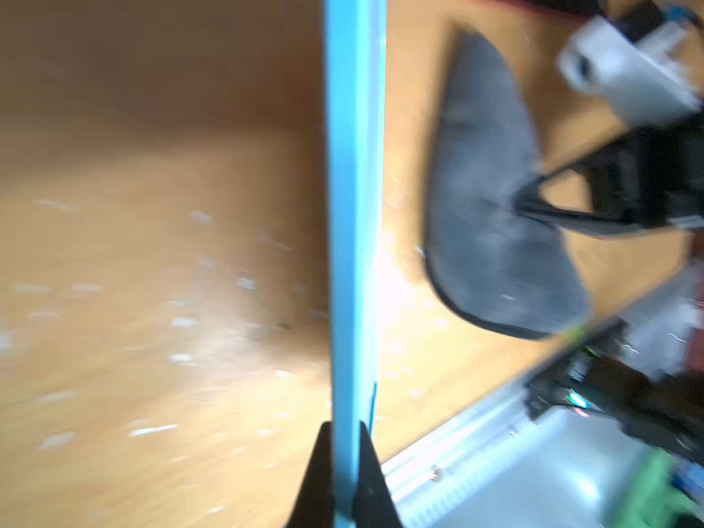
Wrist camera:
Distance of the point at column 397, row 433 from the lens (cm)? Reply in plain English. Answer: Looking through the camera, the point at column 397, row 433 is about 32.5 centimetres away.
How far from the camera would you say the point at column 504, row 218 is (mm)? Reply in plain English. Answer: Along the camera's viewing axis, the point at column 504, row 218 is 246 millimetres out.
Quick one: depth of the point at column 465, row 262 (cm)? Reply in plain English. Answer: The depth of the point at column 465, row 262 is 25.3 centimetres.
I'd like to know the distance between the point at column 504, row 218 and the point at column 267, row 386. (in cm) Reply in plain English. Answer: Measured point to point, the point at column 504, row 218 and the point at column 267, row 386 are 23.3 centimetres apart.
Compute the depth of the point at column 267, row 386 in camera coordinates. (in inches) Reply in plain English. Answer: The point at column 267, row 386 has a depth from the camera of 9.5 inches.
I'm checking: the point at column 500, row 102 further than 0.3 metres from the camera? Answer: Nope
